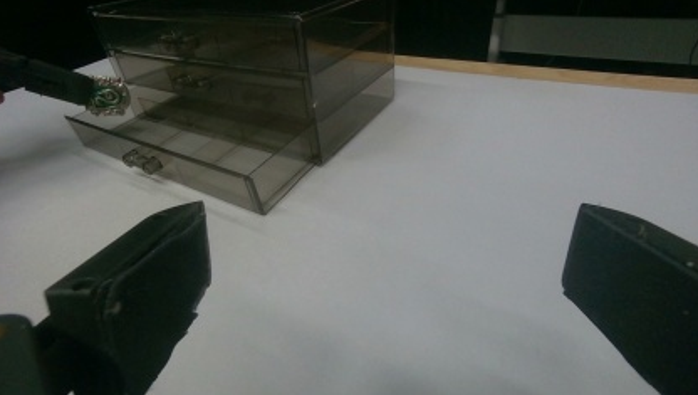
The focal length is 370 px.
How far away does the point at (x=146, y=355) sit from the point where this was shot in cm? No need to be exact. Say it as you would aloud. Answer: Six centimetres
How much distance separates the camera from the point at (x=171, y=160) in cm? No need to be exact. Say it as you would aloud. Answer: Twenty-six centimetres
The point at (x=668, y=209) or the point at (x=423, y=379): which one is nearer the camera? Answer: The point at (x=423, y=379)
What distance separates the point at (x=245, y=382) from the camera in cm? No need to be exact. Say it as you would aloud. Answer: Fifteen centimetres
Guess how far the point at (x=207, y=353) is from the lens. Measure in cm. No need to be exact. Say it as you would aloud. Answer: Sixteen centimetres
